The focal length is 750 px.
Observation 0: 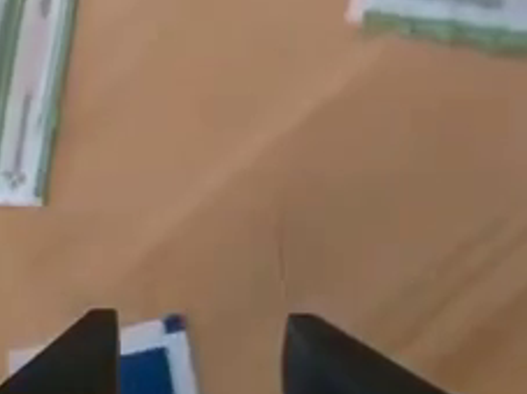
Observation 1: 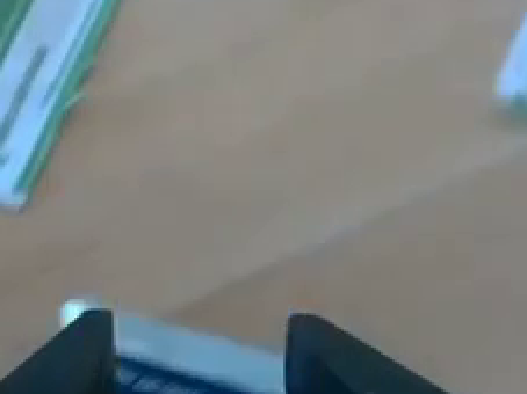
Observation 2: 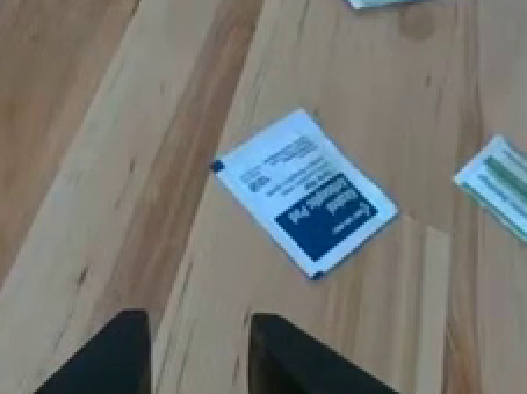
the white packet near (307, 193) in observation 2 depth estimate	0.257 metres
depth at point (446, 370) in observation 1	0.136 metres
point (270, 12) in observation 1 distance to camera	0.154 metres
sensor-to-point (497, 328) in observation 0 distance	0.171 metres
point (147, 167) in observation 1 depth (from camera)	0.140 metres
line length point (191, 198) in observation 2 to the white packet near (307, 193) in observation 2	0.043 metres
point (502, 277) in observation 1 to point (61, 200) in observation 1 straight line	0.081 metres
